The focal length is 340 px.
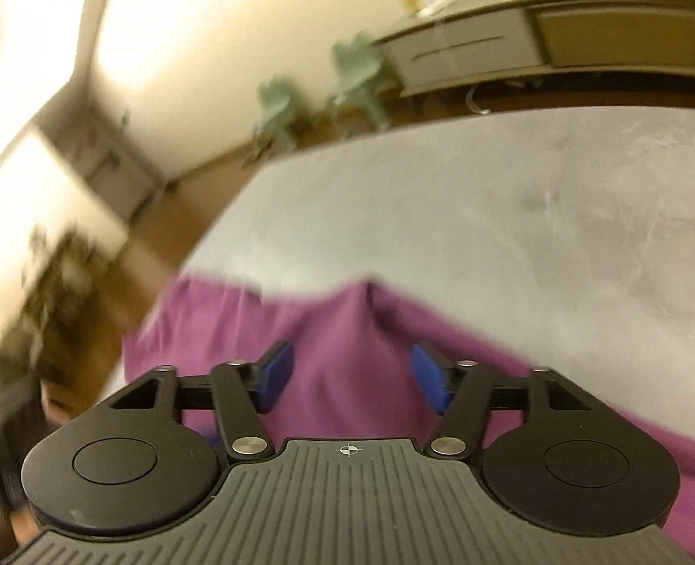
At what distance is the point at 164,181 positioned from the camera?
402.7cm

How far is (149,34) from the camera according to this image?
1.88 m

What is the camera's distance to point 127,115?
10.085 feet

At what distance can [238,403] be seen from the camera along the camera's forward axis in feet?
0.24

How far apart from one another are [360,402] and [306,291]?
159mm

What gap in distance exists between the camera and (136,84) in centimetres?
253.9

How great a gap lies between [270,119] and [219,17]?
0.89m

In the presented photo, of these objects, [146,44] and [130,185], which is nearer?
[146,44]

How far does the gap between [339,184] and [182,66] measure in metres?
2.81

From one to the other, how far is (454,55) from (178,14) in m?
2.11

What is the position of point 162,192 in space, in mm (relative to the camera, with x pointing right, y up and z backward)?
(-2598, 1239, -4061)

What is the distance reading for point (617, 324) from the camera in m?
0.14

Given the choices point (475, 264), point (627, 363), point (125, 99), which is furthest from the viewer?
point (125, 99)

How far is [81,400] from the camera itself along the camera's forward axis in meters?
1.90

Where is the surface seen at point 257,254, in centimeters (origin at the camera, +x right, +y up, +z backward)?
(-10.8, 3.3, -39.4)

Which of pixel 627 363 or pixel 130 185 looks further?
pixel 130 185

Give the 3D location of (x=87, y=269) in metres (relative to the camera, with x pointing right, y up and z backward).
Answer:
(-3.177, 0.134, -3.182)

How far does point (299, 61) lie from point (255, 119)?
0.79 meters

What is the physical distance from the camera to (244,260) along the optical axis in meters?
0.41

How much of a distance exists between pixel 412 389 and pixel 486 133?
0.28 meters

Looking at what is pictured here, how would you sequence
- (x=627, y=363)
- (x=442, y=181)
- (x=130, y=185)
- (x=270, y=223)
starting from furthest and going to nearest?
(x=130, y=185)
(x=270, y=223)
(x=442, y=181)
(x=627, y=363)

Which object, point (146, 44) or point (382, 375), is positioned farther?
point (146, 44)

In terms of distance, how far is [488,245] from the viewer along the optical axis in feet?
0.74
